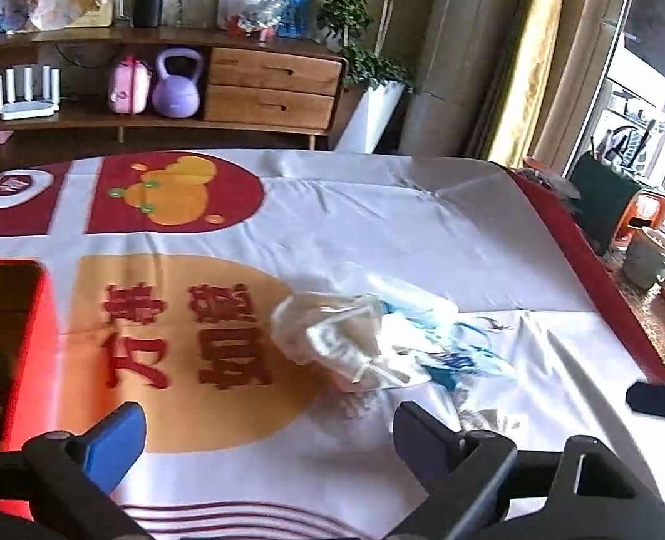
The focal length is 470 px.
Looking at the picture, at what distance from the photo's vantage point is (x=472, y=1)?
1609mm

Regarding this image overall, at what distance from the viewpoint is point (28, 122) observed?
1.410 metres

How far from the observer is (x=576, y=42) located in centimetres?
154.3

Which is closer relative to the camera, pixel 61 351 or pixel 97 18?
pixel 61 351

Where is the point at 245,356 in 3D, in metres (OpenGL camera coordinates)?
(-0.066, -0.067, -0.354)

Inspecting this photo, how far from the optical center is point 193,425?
29.0 centimetres

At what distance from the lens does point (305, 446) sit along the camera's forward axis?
301 mm

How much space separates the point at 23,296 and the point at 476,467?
1.128 ft

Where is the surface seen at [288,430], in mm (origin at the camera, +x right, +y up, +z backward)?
(-28, -110, -308)

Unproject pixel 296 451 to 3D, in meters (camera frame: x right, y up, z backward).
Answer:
(-0.022, -0.121, -0.296)

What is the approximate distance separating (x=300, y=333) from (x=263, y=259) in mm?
152

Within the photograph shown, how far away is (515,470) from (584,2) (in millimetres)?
2016

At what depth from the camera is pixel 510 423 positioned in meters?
0.302

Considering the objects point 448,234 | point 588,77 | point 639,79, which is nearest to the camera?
point 448,234

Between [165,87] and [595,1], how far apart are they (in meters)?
1.723

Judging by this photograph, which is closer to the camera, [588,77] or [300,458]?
[300,458]

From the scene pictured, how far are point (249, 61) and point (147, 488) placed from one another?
1.603m

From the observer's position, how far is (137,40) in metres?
1.416

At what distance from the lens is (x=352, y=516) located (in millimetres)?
265

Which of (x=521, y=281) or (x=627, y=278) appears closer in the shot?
(x=521, y=281)

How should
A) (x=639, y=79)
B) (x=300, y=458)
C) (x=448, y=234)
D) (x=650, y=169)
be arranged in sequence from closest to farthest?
(x=300, y=458) → (x=448, y=234) → (x=639, y=79) → (x=650, y=169)

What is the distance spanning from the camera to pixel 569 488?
0.231 ft

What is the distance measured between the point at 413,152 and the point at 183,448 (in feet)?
6.352
